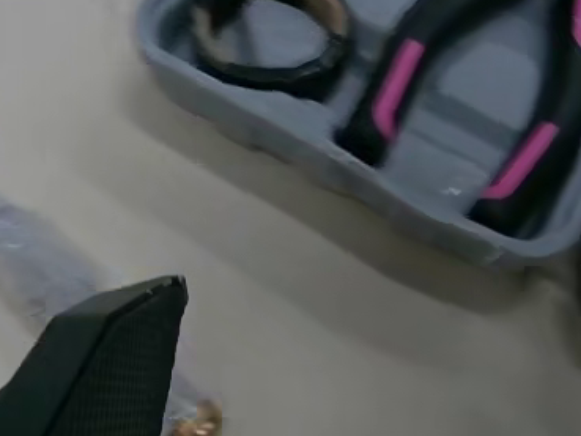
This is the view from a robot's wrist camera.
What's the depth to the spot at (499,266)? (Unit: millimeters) 138 mm
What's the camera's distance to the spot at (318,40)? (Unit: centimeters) 16.5 cm
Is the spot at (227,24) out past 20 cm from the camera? no
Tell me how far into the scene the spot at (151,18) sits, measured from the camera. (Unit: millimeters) 160 mm
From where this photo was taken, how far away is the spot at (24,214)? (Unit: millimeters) 159 mm
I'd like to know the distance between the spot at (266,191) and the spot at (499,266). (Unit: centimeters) 6.1 cm
